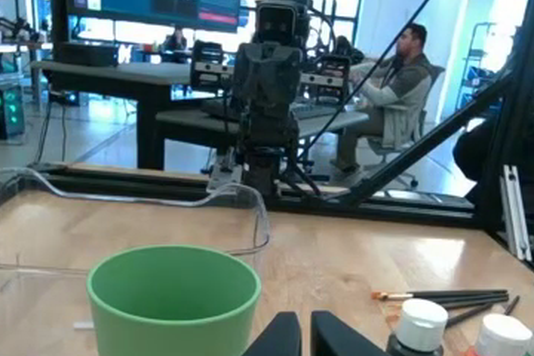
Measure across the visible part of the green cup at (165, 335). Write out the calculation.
Physical span ≈ 7.1 cm
Opposite edges: (98, 346), (251, 321)
Span in pixels = sqrt((251 - 98)^2 + (346 - 321)^2) = 155 px
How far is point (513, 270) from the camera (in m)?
0.62
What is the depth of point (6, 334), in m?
0.35
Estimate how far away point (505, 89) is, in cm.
68.5
